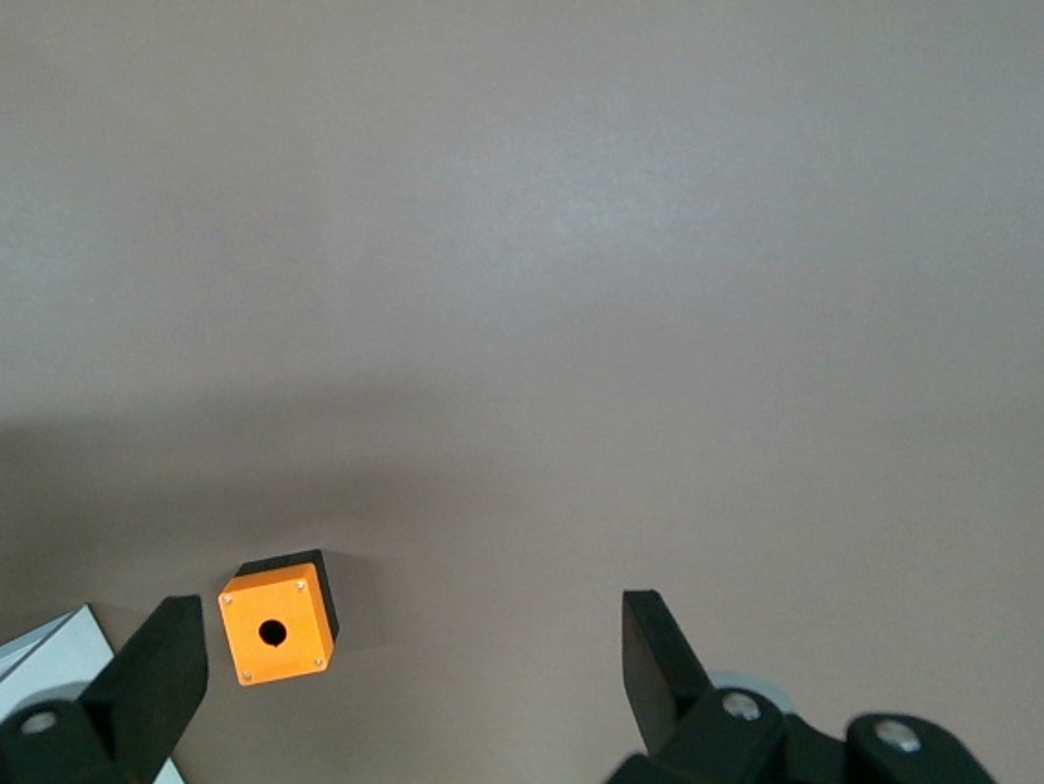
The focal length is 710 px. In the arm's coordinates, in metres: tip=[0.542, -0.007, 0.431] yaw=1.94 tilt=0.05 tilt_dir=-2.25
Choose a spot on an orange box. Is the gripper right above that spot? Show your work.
Orange box: pixel (279, 617)
Spot straight below the gripper: (455, 377)
Offset right in the picture ≈ -0.138 m
Offset up in the picture ≈ -0.180 m
Picture right, in the arm's axes = (cos(yaw), sin(yaw)) = (cos(1.94), sin(1.94)) = (-0.361, 0.933)
Picture up, in the arm's axes = (-sin(yaw), cos(yaw)) = (-0.933, -0.361)
Move = offset right * picture right + offset up * picture up = -0.138 * (-0.361, 0.933) + (-0.180) * (-0.933, -0.361) = (0.218, -0.064) m
New position = tip + move = (0.542, -0.007) + (0.218, -0.064) = (0.760, -0.071) m
Length of the move = sqrt(0.218^2 + (-0.064)^2) = 0.227 m
Lined up (within 0.02 m)? 0.227 >= 0.02, so no
